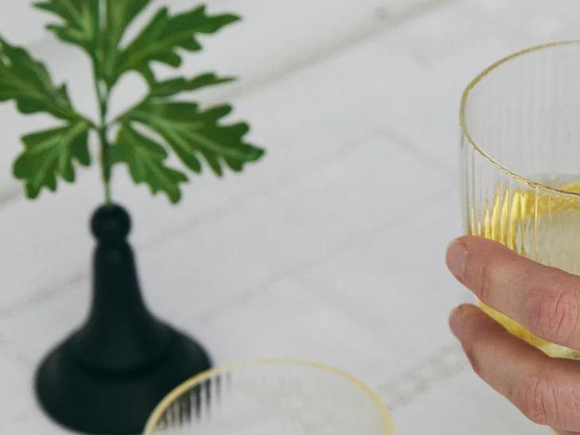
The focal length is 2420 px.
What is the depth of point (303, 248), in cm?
89.0
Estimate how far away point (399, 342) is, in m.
0.844
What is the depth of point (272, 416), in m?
0.754
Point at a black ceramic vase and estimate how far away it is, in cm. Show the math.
Position in the image: (115, 346)
Edges: (106, 433), (125, 209)
Size in the image = √((125 − 106)² + (433 − 209)²) = 225 px
Actual size ≈ 7.4 cm
Distance = focal length × actual size ÷ size in the image = 2420 × 7.4 ÷ 225 = 79.6 cm
